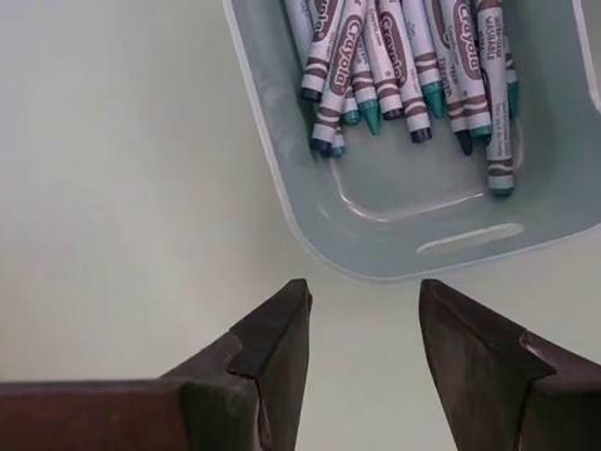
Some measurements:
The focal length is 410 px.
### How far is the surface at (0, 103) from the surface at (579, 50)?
231 millimetres.

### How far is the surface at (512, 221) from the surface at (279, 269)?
95 millimetres.

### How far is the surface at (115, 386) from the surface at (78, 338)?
184 millimetres.

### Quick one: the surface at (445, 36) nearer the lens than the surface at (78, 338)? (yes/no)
Yes.

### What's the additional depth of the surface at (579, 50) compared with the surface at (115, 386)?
81 millimetres.

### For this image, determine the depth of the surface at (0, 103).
190 millimetres.

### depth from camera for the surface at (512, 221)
137 millimetres.

